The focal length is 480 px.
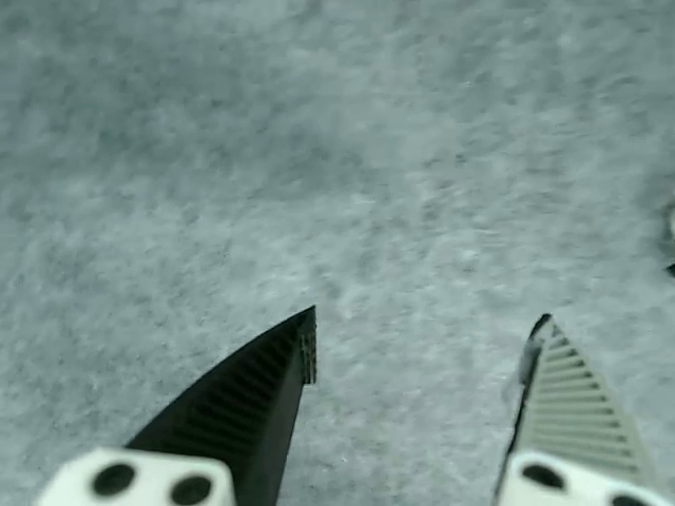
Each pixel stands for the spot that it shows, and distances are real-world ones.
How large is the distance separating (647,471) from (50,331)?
0.633ft

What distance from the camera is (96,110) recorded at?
0.150m

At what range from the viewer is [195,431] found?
85 millimetres

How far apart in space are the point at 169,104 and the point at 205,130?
0.013m

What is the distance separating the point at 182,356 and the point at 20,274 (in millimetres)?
65

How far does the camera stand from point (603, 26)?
135mm

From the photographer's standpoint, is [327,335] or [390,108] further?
[327,335]

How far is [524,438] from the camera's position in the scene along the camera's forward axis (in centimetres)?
8.2

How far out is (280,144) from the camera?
0.499ft

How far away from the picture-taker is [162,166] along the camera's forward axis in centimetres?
15.6

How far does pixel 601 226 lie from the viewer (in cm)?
15.9

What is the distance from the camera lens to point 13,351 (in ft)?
0.618

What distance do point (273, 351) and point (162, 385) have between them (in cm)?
10.2

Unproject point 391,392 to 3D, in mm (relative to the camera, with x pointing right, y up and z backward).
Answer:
(22, -56, -189)

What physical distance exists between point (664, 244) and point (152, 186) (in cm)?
17.3

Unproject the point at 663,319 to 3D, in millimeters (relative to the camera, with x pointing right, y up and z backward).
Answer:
(118, -24, -172)

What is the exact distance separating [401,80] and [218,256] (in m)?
0.085

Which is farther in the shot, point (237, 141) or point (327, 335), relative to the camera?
point (327, 335)

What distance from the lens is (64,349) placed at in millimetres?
187

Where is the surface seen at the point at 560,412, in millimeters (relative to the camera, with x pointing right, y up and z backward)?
(41, -30, -89)
